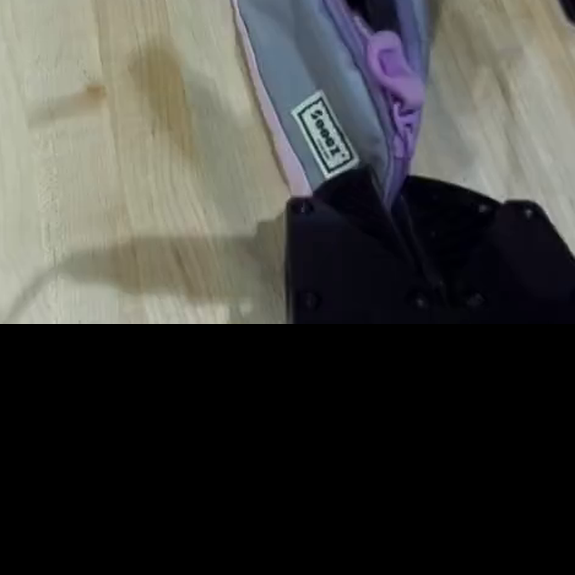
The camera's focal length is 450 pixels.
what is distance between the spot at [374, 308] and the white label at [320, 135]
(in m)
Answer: 0.094 m
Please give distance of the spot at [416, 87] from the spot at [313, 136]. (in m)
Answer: 0.049 m
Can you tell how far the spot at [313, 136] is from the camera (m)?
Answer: 0.202 m
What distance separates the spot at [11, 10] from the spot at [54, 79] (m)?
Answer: 0.056 m
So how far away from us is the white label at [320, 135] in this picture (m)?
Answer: 0.199 m
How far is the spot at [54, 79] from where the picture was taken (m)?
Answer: 0.268 m
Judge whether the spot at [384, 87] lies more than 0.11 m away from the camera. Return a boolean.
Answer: true
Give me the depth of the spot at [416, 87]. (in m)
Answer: 0.180 m
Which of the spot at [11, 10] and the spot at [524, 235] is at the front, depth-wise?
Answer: the spot at [524, 235]
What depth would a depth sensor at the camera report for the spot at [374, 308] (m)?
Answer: 0.120 m
